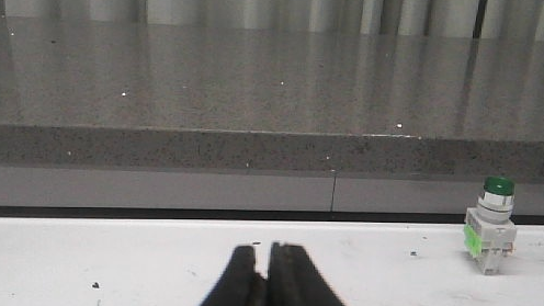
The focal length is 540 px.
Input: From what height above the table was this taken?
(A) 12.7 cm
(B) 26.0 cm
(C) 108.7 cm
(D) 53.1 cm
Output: B
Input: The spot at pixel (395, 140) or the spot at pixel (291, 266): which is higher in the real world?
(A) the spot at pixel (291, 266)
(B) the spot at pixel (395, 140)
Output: A
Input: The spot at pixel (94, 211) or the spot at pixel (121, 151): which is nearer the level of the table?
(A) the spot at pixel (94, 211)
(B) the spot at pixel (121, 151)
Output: A
